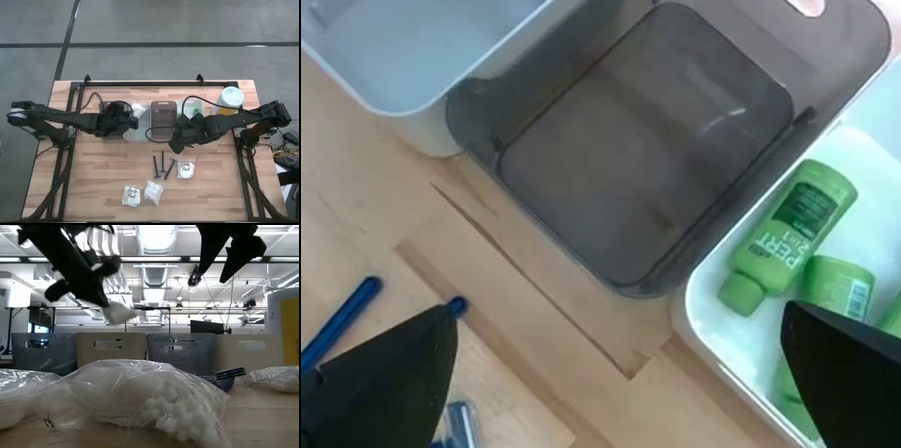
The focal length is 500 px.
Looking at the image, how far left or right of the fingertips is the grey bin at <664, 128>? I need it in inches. 1.5 inches right or so.
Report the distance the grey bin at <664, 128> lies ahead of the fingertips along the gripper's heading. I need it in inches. Close to 8.8 inches.
